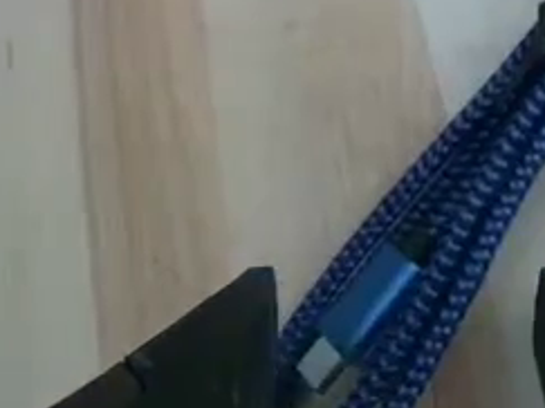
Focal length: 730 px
Q1. Tell me how far into the scene pixel (274, 95) sits, measured from the camera. Answer in centimeters. Round it. Number only.
A1. 14

Q2. Is pixel (25, 359) nearer the camera than pixel (245, 283), or is it the reverse?
A2. pixel (245, 283)

Q3. Work out how far pixel (359, 348) is from the camera's viewpoint. Answer in centimeters. Round it. Number only.
A3. 11

Q4. Depth ordering question: pixel (30, 272) in front of pixel (454, 252) relative to the camera? Answer yes or no.
A4. No

Q5. what depth is pixel (70, 43) at
Answer in centimeters. Round it. Number only.
A5. 17

